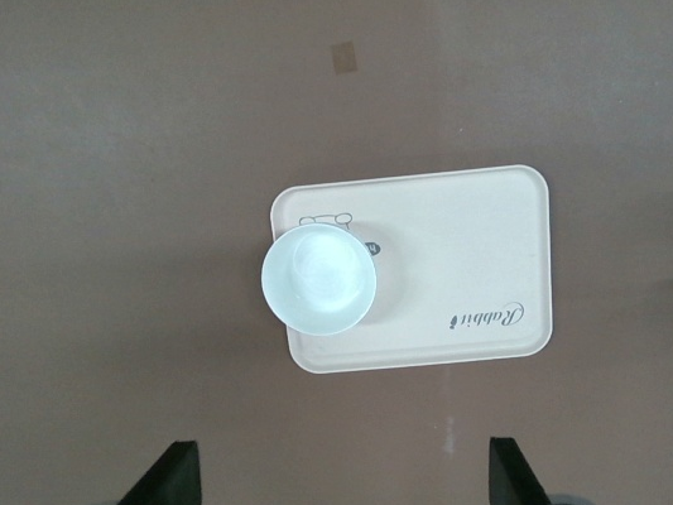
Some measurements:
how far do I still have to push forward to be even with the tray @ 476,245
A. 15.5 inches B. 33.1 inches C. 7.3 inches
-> A
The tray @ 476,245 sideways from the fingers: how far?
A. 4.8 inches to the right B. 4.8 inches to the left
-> A
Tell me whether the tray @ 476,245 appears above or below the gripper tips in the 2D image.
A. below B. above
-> B
